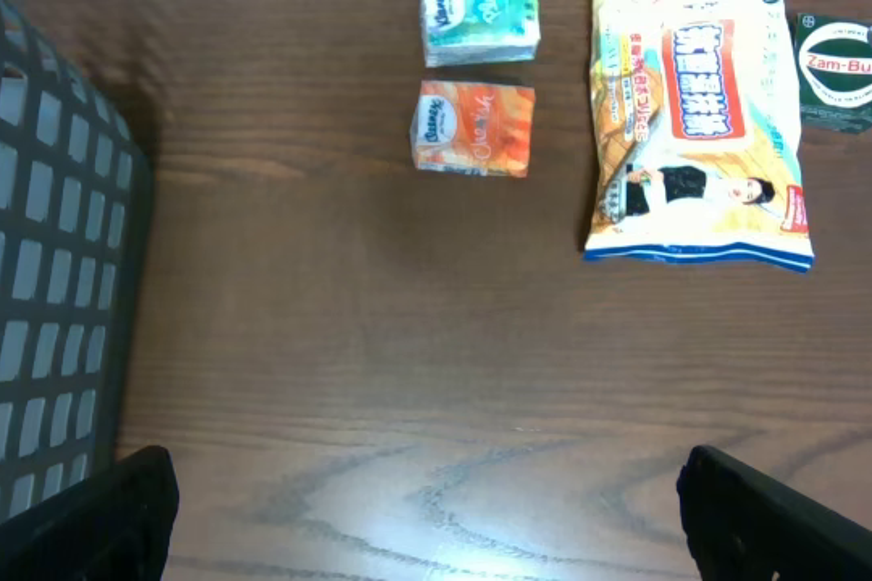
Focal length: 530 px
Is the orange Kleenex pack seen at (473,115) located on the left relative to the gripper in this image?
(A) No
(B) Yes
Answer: A
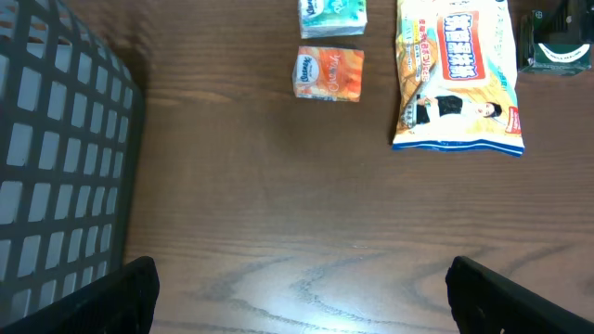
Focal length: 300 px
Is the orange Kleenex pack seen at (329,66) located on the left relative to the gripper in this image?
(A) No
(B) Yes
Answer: A
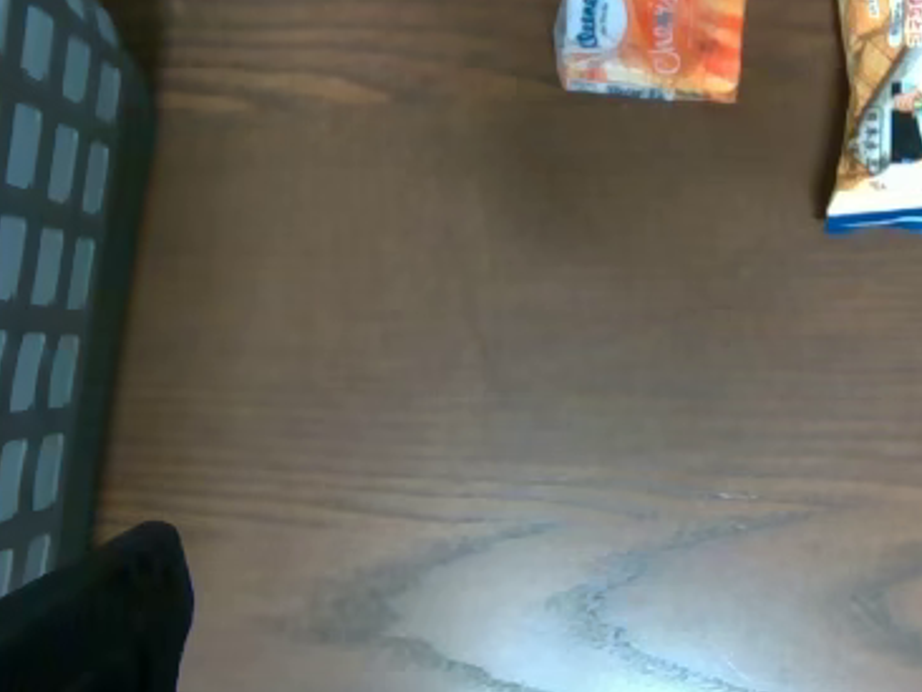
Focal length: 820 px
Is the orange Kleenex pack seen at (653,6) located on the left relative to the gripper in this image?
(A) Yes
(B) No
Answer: B
